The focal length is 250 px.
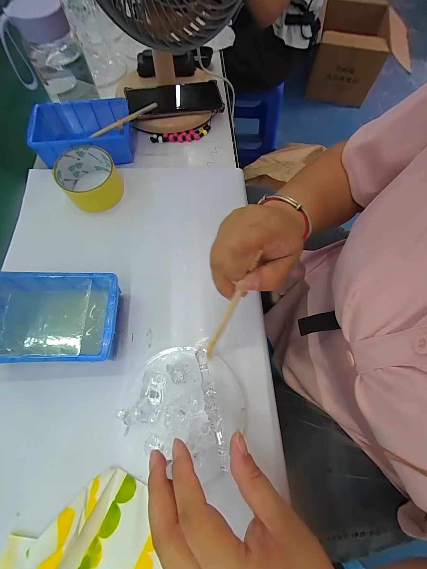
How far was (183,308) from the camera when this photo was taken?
32.1 centimetres

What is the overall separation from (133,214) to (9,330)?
217 millimetres

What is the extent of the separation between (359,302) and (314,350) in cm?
15.5

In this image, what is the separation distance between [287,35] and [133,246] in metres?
0.993

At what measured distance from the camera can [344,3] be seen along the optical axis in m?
1.630

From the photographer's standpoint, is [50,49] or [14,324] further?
[50,49]

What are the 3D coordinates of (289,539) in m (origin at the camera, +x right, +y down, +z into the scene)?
(0.045, 0.150, 0.147)

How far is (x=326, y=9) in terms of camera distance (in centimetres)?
154.1

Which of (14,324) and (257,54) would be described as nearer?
(14,324)

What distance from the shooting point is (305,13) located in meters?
0.827

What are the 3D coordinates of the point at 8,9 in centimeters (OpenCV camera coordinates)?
(-26.4, -35.4, 32.2)

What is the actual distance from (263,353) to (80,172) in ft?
1.261

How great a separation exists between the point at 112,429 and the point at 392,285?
30.3cm

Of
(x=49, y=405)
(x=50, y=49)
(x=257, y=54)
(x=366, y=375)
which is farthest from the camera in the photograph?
(x=257, y=54)

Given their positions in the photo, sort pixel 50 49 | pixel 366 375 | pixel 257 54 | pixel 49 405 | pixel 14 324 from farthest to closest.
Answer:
pixel 257 54, pixel 50 49, pixel 49 405, pixel 14 324, pixel 366 375

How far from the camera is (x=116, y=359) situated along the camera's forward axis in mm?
293

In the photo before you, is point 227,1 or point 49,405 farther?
point 227,1

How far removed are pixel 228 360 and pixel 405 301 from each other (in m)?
0.181

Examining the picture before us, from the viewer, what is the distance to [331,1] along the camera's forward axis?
1.554 meters

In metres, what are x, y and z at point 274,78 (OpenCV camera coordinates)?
(0.255, -0.855, 1.035)

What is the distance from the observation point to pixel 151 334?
0.306 metres

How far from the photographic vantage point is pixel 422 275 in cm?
18.9

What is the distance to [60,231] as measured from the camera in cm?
36.3
